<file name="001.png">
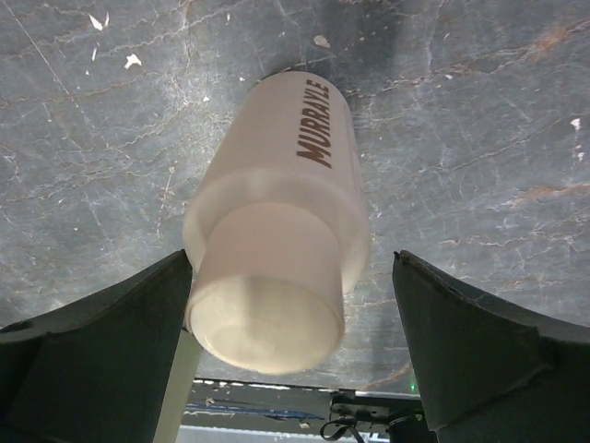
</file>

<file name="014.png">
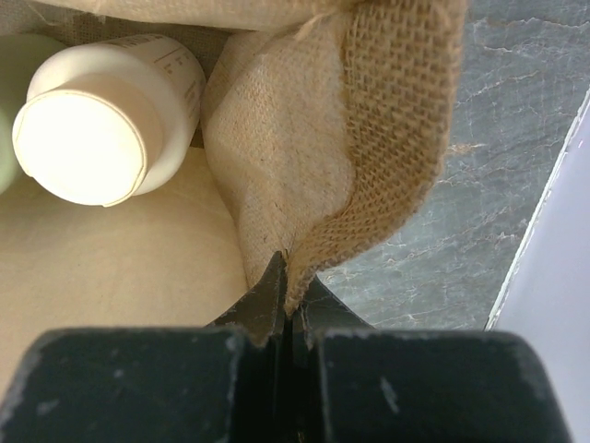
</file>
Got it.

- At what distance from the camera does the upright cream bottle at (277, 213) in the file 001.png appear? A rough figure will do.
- 11 centimetres
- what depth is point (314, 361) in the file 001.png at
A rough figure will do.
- 11 centimetres
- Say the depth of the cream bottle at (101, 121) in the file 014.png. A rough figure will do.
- 13 centimetres
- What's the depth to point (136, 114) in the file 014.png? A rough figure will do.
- 14 centimetres
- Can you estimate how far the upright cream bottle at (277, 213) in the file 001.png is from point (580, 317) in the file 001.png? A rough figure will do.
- 34 centimetres
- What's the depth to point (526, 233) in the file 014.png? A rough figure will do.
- 39 centimetres
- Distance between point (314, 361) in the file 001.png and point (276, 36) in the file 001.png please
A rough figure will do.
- 17 centimetres
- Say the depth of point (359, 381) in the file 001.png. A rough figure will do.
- 40 centimetres
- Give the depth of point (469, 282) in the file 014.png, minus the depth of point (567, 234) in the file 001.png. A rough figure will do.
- 15 centimetres
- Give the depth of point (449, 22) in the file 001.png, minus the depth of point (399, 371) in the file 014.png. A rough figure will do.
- 16 centimetres
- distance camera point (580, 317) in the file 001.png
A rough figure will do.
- 32 centimetres
